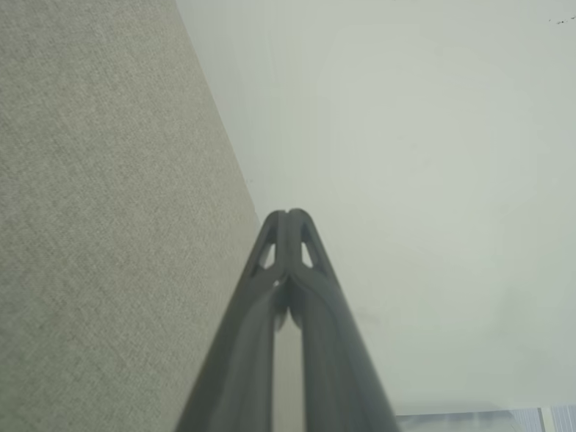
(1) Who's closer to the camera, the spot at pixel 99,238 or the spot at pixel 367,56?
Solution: The spot at pixel 99,238.
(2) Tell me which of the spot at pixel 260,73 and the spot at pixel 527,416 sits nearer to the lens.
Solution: The spot at pixel 260,73.
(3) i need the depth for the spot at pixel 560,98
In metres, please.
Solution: 0.562 metres.
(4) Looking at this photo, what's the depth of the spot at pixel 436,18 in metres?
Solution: 0.517 metres.
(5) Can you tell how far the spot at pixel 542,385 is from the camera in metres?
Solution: 1.024 metres.
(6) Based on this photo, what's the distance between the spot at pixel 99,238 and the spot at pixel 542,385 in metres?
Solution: 1.282 metres.
